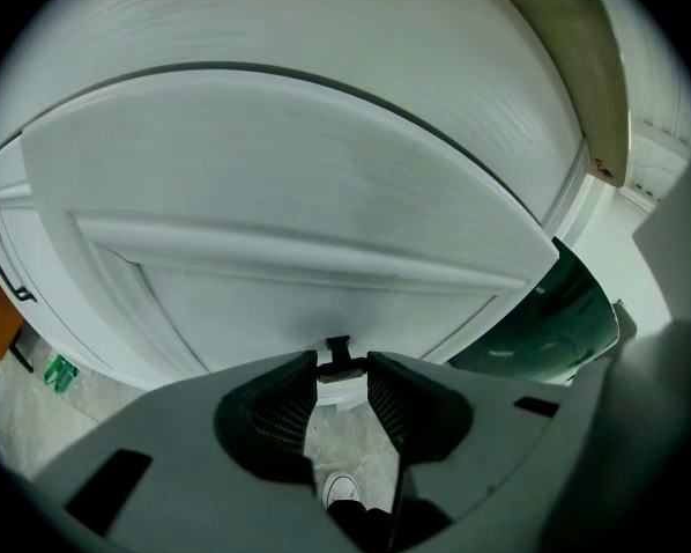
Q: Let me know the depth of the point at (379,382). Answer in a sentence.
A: From the lens, the point at (379,382) is about 3.4 inches away.
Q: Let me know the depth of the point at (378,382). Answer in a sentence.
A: From the lens, the point at (378,382) is about 3.5 inches away.
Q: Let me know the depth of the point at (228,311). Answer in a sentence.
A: From the lens, the point at (228,311) is about 3.3 inches away.
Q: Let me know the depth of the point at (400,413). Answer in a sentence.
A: From the lens, the point at (400,413) is about 2.7 inches away.
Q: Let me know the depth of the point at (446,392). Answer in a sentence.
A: From the lens, the point at (446,392) is about 2.0 inches away.
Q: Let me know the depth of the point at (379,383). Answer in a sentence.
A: From the lens, the point at (379,383) is about 3.4 inches away.
